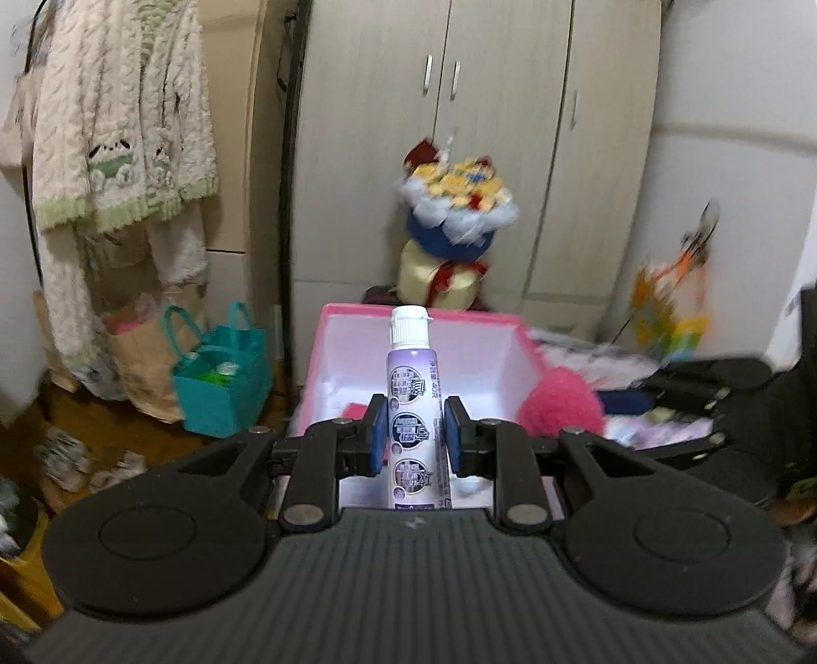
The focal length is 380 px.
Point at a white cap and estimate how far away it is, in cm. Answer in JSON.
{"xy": [409, 321], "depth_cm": 16.2}
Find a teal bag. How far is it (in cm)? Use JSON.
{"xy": [219, 411], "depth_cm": 86.4}
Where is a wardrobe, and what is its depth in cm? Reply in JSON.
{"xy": [543, 86], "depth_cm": 88.4}
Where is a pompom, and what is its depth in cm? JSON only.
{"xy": [562, 400], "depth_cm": 20.5}
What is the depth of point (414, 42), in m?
0.802
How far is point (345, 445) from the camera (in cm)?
10.5
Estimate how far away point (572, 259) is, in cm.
114.6
